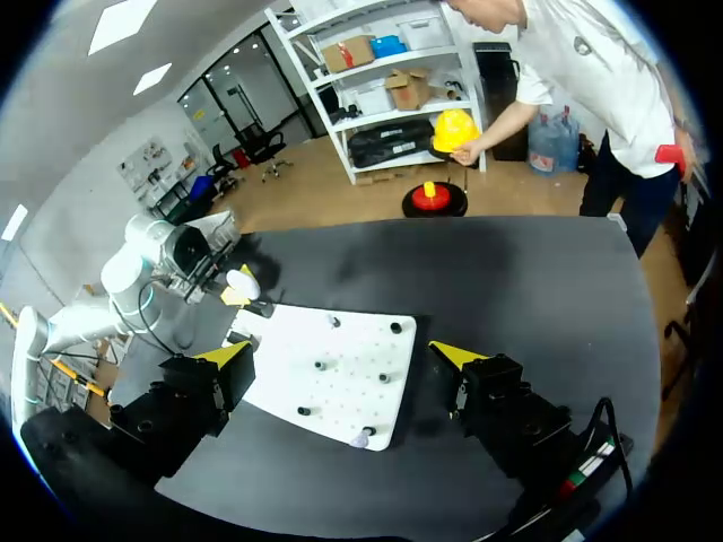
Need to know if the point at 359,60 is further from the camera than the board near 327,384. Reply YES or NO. YES
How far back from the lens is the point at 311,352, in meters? Approx. 0.291 meters
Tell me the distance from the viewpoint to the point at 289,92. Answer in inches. Approx. 121.2 inches
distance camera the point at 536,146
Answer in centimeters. Approx. 119.6 centimeters
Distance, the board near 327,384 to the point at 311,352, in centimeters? Approx. 5.1 centimeters
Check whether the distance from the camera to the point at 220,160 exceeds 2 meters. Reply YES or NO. YES
